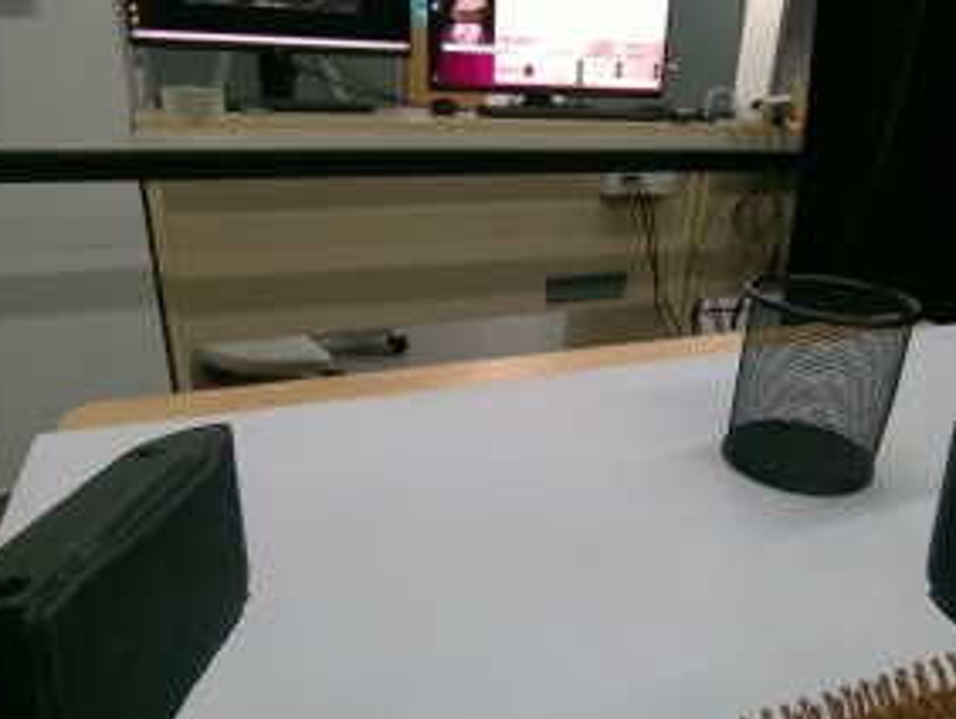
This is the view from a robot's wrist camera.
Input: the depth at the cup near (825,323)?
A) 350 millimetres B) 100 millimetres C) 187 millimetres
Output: A) 350 millimetres
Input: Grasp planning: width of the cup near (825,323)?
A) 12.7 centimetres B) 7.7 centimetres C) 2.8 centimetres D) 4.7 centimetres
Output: B) 7.7 centimetres
